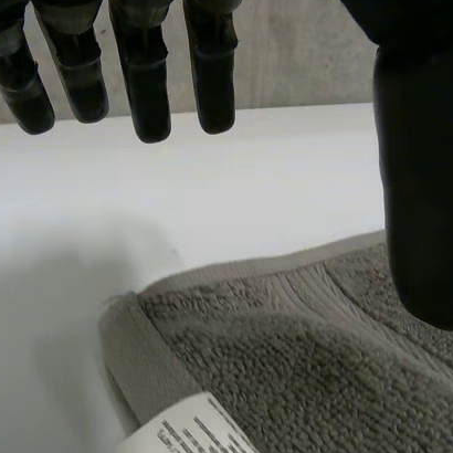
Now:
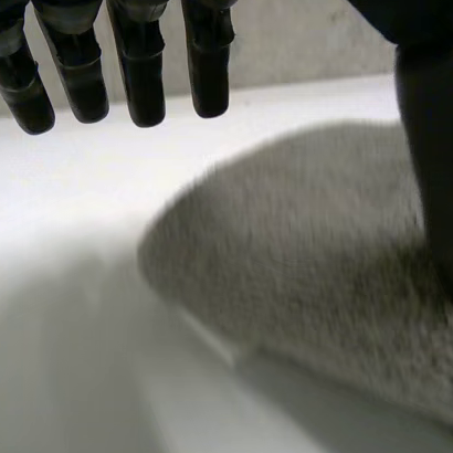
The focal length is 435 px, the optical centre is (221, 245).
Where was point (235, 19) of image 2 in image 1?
hidden
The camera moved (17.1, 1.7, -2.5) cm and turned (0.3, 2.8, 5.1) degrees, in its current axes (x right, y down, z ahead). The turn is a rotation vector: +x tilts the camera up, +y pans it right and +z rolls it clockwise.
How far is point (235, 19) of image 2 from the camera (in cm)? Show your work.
Same point in image 1: hidden, so can't triangulate
Depth by eye ≈ 68.8 cm
